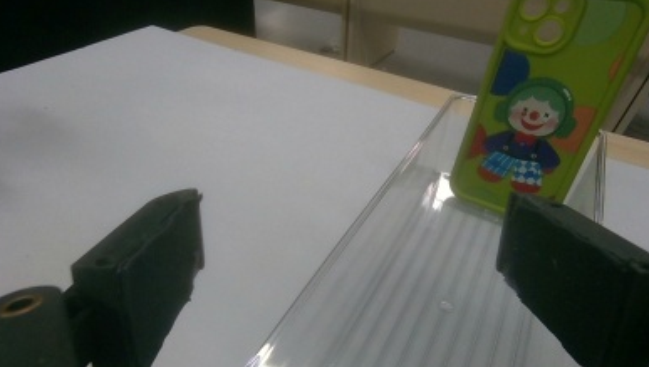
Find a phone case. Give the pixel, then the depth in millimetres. (547, 89), 236 mm
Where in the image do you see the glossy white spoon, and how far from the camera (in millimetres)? not found
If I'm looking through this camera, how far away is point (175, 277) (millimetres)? around 78 mm
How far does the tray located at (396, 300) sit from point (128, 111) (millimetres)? around 346 mm
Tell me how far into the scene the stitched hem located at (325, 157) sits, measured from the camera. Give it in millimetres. not in frame
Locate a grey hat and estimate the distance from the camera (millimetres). no grey hat visible
